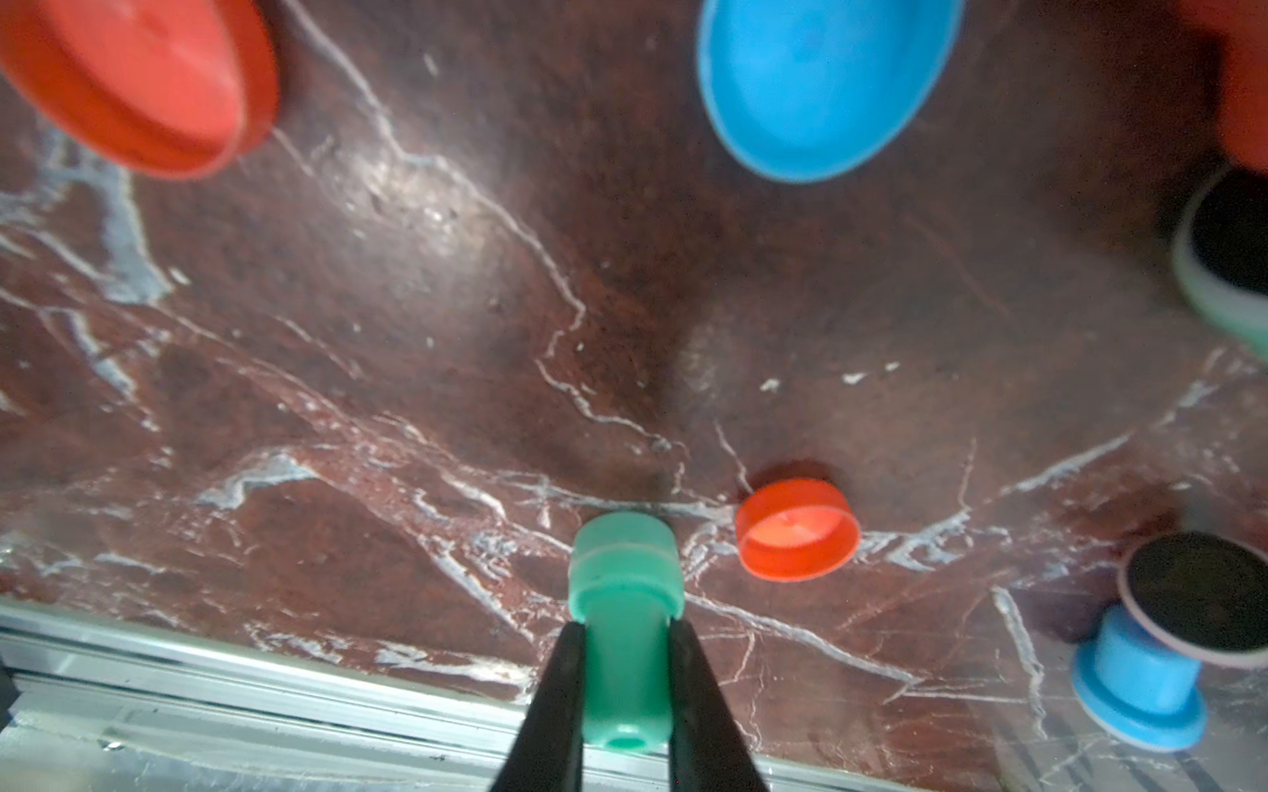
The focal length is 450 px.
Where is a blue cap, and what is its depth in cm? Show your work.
Location: (828, 82)
Edges: (700, 91), (930, 91)
Apparent size = 930 - 700 = 230 px
True size ~ 2.6 cm
Depth = focal length * true size / apparent size = 450 * 2.6 / 230 = 5.1 cm
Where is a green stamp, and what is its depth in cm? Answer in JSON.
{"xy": [626, 616], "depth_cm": 8.7}
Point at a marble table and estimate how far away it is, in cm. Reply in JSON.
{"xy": [411, 343], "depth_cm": 7.8}
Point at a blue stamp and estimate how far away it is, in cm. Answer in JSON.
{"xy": [1138, 678], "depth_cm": 12.3}
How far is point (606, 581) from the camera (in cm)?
9.2
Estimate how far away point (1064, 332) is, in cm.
7.7
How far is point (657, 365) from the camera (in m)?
0.081
